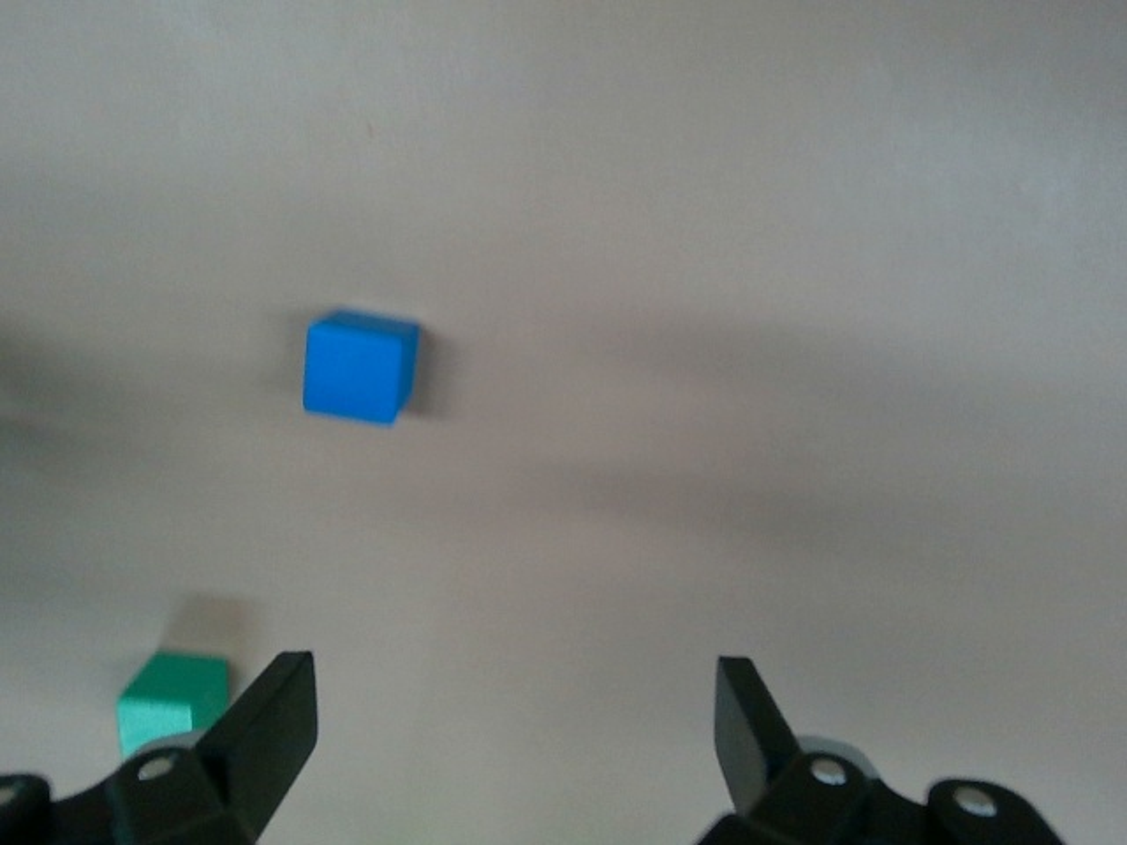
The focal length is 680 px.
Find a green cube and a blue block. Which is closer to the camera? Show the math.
Green cube: at (173, 696), depth ≈ 44.9 cm
Blue block: at (360, 367), depth ≈ 35.7 cm
Comparison: 35.7 < 44.9
Answer: blue block
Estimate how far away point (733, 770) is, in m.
0.132
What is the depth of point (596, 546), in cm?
45.9
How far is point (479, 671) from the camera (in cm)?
49.3
